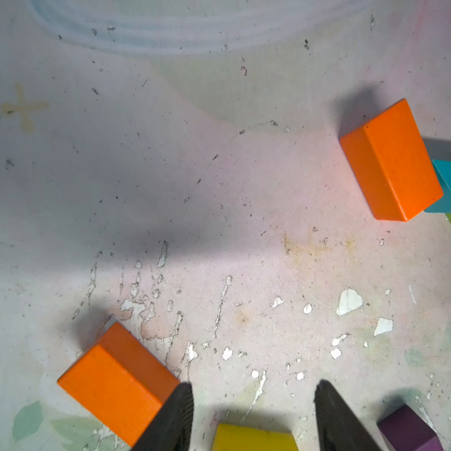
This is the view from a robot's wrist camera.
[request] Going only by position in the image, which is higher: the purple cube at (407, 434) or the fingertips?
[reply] the fingertips
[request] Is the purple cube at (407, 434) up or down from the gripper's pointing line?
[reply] down
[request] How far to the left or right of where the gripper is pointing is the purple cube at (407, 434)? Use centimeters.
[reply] right by 11.1
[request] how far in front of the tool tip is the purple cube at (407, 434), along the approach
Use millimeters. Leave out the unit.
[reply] 40
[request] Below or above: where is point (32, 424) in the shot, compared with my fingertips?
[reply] below
